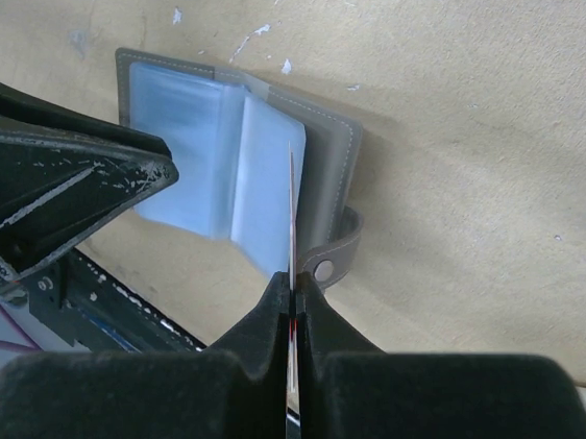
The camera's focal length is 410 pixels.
Pixel [296, 136] is at a depth of 19.4 cm.
From the lens, pixel [169, 318] is about 34.4 cm away.
Pixel [169, 318] and pixel [471, 8] are 30.2 cm apart.
The camera is separated from pixel [77, 174] by 17.0 cm.
The camera's distance to pixel [126, 191] comes out to 18.3 cm.
The camera is separated from pixel [471, 8] by 16.6 cm.
The estimated depth of pixel [314, 68] from the camera is 20.5 cm.
The real-world distance between pixel [296, 136] and pixel [314, 68] is approximately 3.8 cm.
